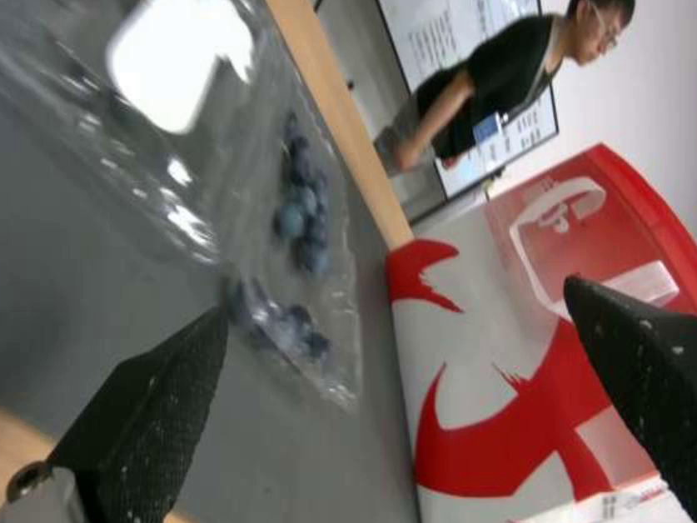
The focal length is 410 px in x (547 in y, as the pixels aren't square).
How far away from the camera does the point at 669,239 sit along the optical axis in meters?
0.344

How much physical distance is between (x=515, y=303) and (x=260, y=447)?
0.968ft

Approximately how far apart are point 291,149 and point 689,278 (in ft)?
1.103

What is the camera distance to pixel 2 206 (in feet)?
0.379

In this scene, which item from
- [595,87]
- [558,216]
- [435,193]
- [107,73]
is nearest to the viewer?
[107,73]

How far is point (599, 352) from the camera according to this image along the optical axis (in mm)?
102

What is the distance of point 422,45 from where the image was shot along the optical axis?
2637 millimetres

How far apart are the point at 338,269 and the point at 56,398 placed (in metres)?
0.246

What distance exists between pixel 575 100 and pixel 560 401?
9.235 feet

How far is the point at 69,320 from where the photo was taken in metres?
0.123

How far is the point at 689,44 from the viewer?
247.3cm

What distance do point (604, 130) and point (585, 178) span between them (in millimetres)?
2820

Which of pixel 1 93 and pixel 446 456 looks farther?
pixel 446 456

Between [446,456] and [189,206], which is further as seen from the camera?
[446,456]

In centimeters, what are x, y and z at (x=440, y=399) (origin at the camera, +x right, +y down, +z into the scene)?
(9.1, 10.2, 39.4)

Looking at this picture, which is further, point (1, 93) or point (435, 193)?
point (435, 193)

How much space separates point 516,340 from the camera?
378 mm

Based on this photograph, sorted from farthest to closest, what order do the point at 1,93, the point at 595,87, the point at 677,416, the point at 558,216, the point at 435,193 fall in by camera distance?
the point at 435,193
the point at 595,87
the point at 558,216
the point at 1,93
the point at 677,416

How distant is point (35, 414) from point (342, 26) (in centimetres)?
303.2

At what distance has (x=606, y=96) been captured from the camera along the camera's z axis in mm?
2625

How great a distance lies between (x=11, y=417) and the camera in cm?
10.2

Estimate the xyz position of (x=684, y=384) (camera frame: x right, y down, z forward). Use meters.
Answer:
(0.064, 0.018, 0.075)

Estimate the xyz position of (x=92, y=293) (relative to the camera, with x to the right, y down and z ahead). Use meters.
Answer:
(-0.083, 0.008, 0.133)
